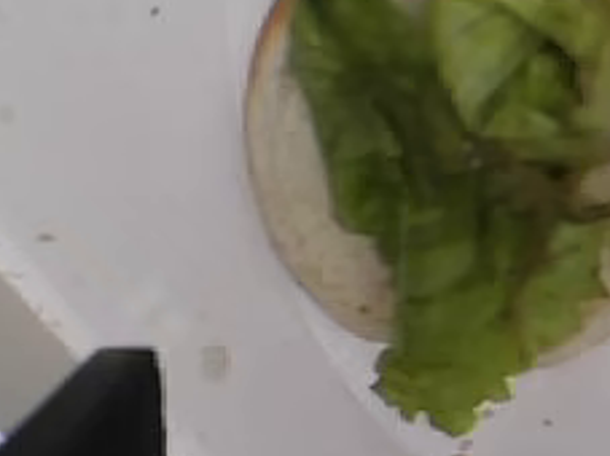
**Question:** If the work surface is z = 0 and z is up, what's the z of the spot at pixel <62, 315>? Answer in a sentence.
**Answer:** Its height is 0.0 in.

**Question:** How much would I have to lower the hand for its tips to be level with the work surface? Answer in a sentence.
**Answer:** The tips are 4.8 in up.

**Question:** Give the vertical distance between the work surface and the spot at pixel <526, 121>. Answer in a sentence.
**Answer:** Its height is 0.8 in.

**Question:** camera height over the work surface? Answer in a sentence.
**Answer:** It's 9.0 in up.

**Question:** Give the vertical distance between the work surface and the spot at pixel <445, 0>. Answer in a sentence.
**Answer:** Its height is 0.8 in.

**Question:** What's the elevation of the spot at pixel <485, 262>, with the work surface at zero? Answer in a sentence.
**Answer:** Its height is 1.1 in.

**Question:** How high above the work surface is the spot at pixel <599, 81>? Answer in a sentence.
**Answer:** Its height is 0.7 in.

